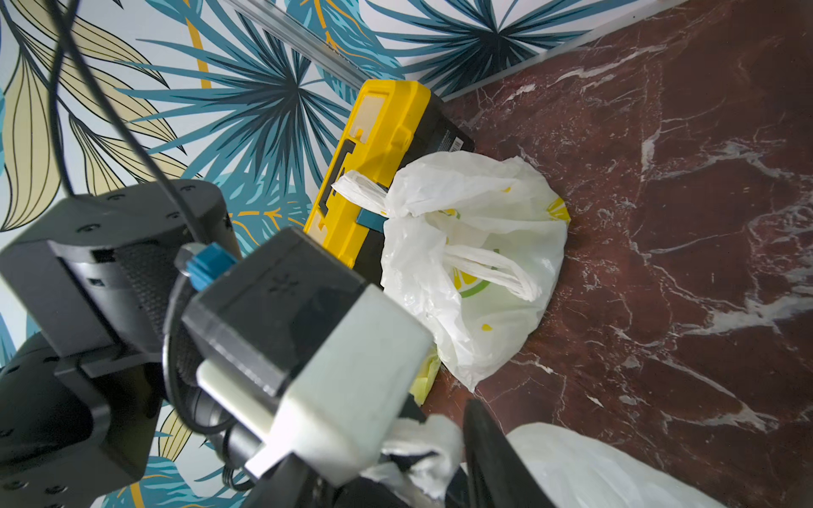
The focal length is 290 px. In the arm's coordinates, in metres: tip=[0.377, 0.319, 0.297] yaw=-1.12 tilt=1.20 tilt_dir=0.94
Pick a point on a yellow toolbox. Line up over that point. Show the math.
Yellow toolbox: at (399, 128)
Where the gripper would land: (645, 417)
Offset right in the image ~ -0.139 m
Offset up in the image ~ 0.343 m
Image right, in the arm's axes = (cos(yaw), sin(yaw)) = (cos(-1.12), sin(-1.12)) = (0.436, -0.900)
Image up, in the arm's axes = (-sin(yaw), cos(yaw)) = (0.900, 0.436)
Move = offset right * image right + offset up * image up = -0.139 * (0.436, -0.900) + 0.343 * (0.900, 0.436) = (0.248, 0.275) m
Target = tip + move = (0.377, 0.319) + (0.248, 0.275) = (0.625, 0.594) m
Distance to move = sqrt(0.248**2 + 0.275**2) = 0.370 m
Lined up before moving (within 0.02 m)? 0.370 >= 0.02, so no
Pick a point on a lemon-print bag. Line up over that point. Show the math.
Lemon-print bag: at (475, 226)
Where the gripper would land: (645, 417)
Offset right in the image ~ -0.066 m
Offset up in the image ~ 0.169 m
Image right, in the arm's axes = (cos(yaw), sin(yaw)) = (cos(-1.12), sin(-1.12)) = (0.436, -0.900)
Image up, in the arm's axes = (-sin(yaw), cos(yaw)) = (0.900, 0.436)
Move = offset right * image right + offset up * image up = -0.066 * (0.436, -0.900) + 0.169 * (0.900, 0.436) = (0.123, 0.133) m
Target = tip + move = (0.377, 0.319) + (0.123, 0.133) = (0.500, 0.452) m
Distance to move = sqrt(0.123**2 + 0.133**2) = 0.181 m
Lined up before moving (within 0.02 m)? 0.181 >= 0.02, so no
